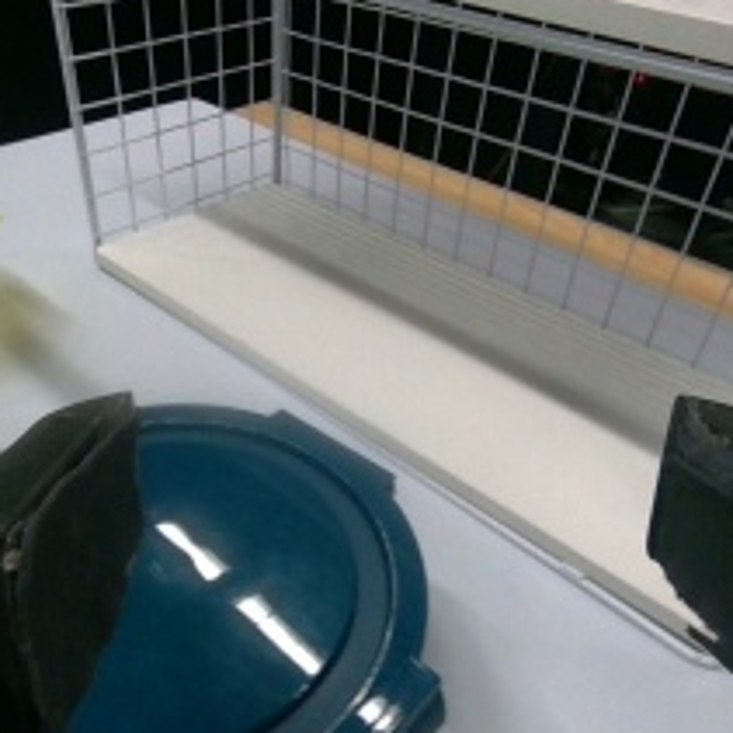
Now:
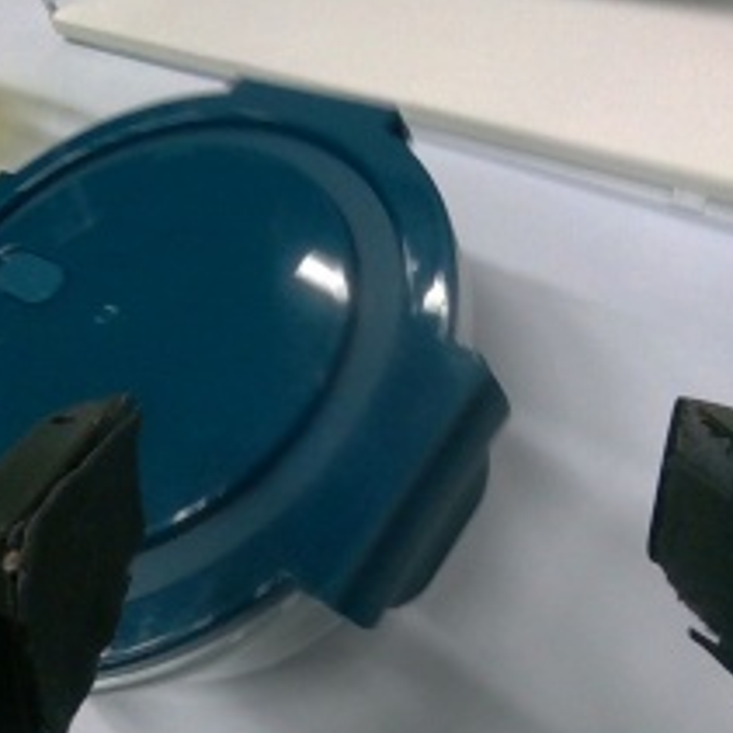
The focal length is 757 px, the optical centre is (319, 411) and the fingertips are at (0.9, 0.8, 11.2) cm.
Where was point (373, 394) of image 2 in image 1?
[355, 700]
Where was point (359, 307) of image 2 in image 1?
[348, 621]
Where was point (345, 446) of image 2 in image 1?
out of view
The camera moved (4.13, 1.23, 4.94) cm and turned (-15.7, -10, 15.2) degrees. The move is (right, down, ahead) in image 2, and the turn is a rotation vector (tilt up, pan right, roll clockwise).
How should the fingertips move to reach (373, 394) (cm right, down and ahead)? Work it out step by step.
Match in image 1: (355, 700)
Lens distortion: small
Without the rotation = (355, 700) rotated by (15.7, 10, -15.2) degrees = (529, 451)
Shift in x = 529 - 373 = 156 px
Pixels from centre = 529 - 319 = 210 px
Depth = (focal length · move right - pixels from centre · move ahead) / shift = (757 · 4.13 - 210 · 4.94) / 156 = (3126.41 - 1037.4) / 156 = 2089.01 / 156 = 13.4 cm
Right of the camera = (x - centre x) · depth / focal length = (373 - 319) · 13.4 / 757 = 1.0 cm
Down from the camera = (y - centre y) · depth / focal length = (394 - 411) · 13.4 / 757 = -0.3 cm
Offset = (right, down, depth) - fingertips = (1.0, -0.3, 13.4) - (0.9, 0.8, 11.2) = (0.1, -1.1, 2.2) cm
If I closed now, would that point be between the fingertips? no
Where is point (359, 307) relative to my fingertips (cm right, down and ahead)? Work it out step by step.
Match in image 1: (348, 621)
Lens distortion: small
Without the rotation = (348, 621) rotated by (15.7, 10, -15.2) degrees = (505, 381)
Shift in x = 505 - 359 = 146 px
Pixels from centre = 505 - 319 = 186 px
Depth = (focal length · move right - pixels from centre · move ahead) / shift = (757 · 4.13 - 186 · 4.94) / 146 = (3126.41 - 918.84) / 146 = 2207.57 / 146 = 15.1 cm
Right of the camera = (x - centre x) · depth / focal length = (359 - 319) · 15.1 / 757 = 0.8 cm
Down from the camera = (y - centre y) · depth / focal length = (307 - 411) · 15.1 / 757 = -2.1 cm
Offset = (right, down, depth) - fingertips = (0.8, -2.1, 15.1) - (0.9, 0.8, 11.2) = (-0.1, -2.9, 3.9) cm
If I closed now, would that point be between the fingertips? no
